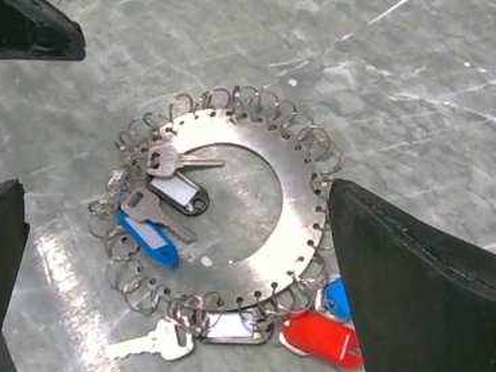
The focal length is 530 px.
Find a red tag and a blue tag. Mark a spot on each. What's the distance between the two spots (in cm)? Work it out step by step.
Red tag: at (323, 337), depth ≈ 29.7 cm
Blue tag: at (149, 235), depth ≈ 33.7 cm
Offset in the image plane ≈ 11.3 cm
Depth offset = 33.7 - 29.7 = 4.0 cm
Straight-line distance = sqrt(offset in the image plane^2 + depth offset^2) = sqrt(11.3^2 + 4.0^2) = 12.0 cm
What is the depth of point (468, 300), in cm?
7.3
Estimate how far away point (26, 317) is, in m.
0.336
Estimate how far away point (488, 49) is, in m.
0.373
